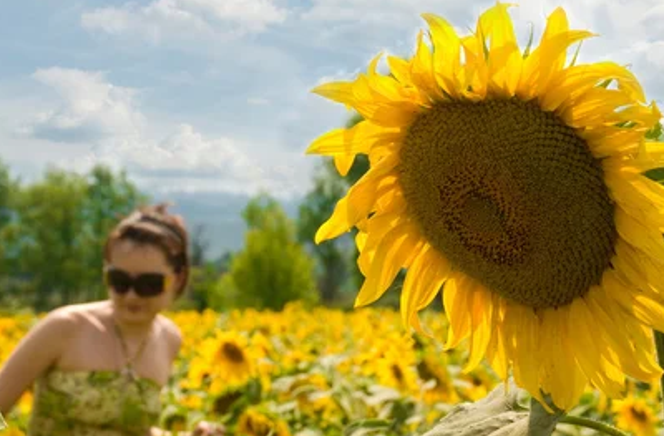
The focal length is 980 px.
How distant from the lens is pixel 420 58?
157 cm

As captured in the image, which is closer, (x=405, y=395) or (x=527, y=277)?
(x=527, y=277)

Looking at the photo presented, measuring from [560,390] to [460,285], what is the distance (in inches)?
10.9

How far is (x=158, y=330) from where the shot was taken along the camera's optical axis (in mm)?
5493

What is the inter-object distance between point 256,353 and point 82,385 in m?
1.03

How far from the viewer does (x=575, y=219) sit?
5.28ft

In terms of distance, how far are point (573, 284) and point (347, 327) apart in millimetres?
9134

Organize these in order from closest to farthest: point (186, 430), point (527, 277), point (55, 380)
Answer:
point (527, 277), point (186, 430), point (55, 380)

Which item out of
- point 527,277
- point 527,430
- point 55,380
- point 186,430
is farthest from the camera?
point 55,380

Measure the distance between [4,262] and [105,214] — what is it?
7208mm

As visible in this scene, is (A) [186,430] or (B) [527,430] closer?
(B) [527,430]

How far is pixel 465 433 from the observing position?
1.48m

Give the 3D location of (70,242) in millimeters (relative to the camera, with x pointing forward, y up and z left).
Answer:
(64774, -1650, 17331)

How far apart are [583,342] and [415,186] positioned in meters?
0.39

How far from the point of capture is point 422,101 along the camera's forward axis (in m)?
1.65

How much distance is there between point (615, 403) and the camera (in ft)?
13.2

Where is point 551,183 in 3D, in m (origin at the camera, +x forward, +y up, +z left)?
(1.59, 0.06, -0.36)

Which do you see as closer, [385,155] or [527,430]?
[527,430]

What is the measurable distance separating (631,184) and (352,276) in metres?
62.7

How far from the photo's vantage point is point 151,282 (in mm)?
5128

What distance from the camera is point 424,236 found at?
180 centimetres

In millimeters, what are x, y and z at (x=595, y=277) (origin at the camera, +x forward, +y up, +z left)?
(1644, -100, -440)

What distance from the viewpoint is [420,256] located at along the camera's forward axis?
1.82 metres
